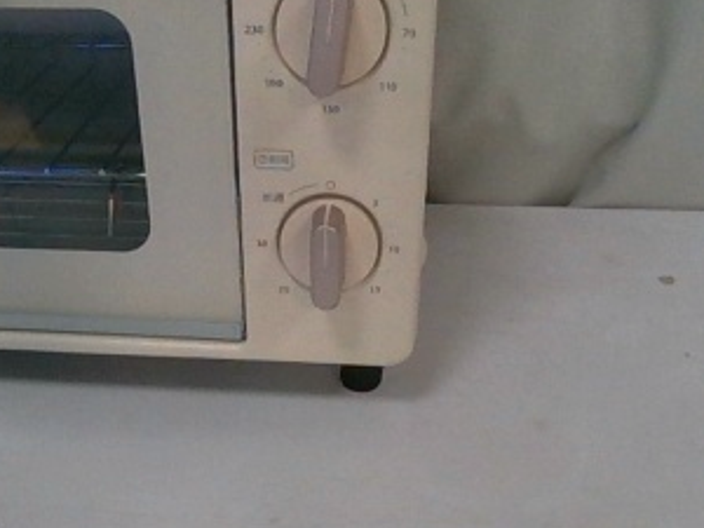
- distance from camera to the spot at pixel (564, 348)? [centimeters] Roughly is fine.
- about 42 cm
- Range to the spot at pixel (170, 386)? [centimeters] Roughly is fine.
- about 38 cm
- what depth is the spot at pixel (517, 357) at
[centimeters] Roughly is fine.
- about 41 cm
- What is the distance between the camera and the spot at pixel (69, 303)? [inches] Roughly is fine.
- about 14 in
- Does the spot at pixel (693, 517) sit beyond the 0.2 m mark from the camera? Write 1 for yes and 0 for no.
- 1
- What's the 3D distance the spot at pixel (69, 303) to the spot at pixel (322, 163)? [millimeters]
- about 112 mm
